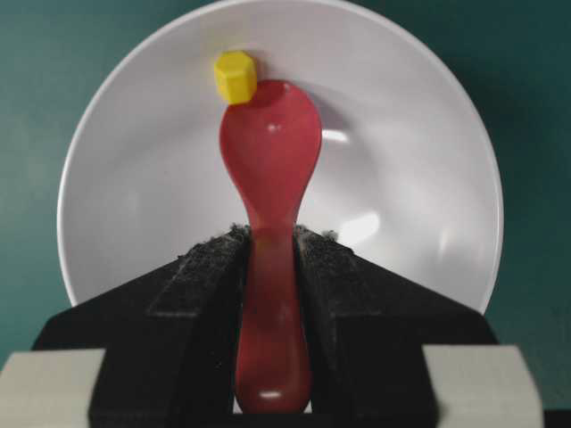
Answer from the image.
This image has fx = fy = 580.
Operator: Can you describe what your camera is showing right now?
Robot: My black gripper with pale grey parts is holding a red spoon over a round white bowl, with a small yellow block near the spoon's tip, on a dark green surface.
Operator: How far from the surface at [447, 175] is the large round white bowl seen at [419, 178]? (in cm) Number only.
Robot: 1.6
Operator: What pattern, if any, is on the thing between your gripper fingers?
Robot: None, plain solid red
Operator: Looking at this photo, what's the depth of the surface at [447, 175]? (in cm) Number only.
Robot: 20.7
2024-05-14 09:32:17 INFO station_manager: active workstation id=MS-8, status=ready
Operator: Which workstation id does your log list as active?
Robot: MS-8
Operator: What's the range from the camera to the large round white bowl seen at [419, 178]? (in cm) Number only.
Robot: 22.1
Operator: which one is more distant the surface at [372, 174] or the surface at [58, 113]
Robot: surface at [58, 113]
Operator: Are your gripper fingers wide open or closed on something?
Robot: They are closed on something.
